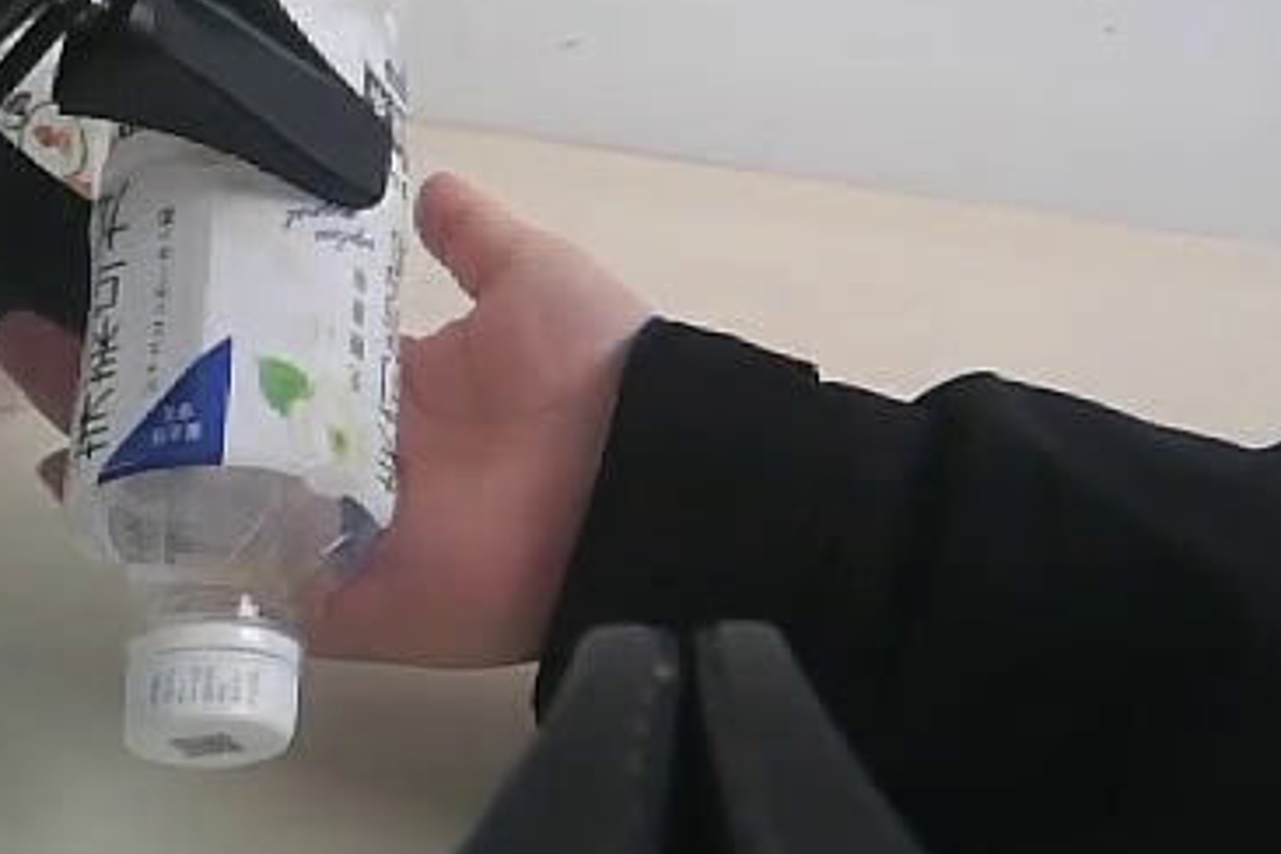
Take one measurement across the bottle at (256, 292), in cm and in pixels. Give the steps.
Physical size ≈ 5.2 cm
Endpoints: (92, 287), (396, 298)
Apparent size = √((396 − 92)² + (298 − 287)²) = 304 px
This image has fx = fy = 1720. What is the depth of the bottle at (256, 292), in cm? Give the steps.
Depth = focal length × physical size / apparent size = 1720 × 5.2 / 304 = 29.4 cm
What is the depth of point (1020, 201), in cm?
70.7
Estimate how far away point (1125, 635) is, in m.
0.299
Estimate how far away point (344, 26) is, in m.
0.328
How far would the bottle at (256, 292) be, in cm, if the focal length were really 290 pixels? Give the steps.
Depth = focal length × physical size / apparent size = 290 × 5.2 / 304 = 5.0 cm
